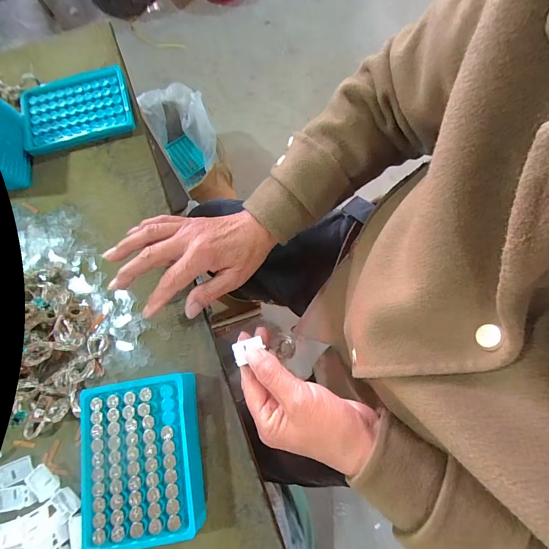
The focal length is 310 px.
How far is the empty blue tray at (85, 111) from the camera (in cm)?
40.1
